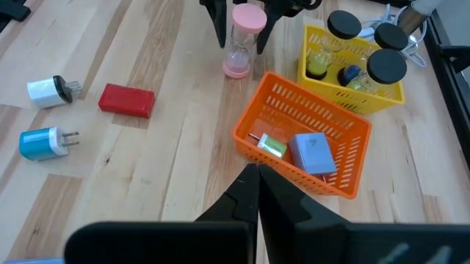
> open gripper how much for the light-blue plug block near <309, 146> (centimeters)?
about 4.8 centimeters
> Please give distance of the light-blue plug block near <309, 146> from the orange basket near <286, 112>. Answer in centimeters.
about 6.7 centimeters
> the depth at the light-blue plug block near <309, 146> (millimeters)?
about 308 millimeters
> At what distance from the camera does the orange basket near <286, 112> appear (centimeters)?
about 35.1 centimeters
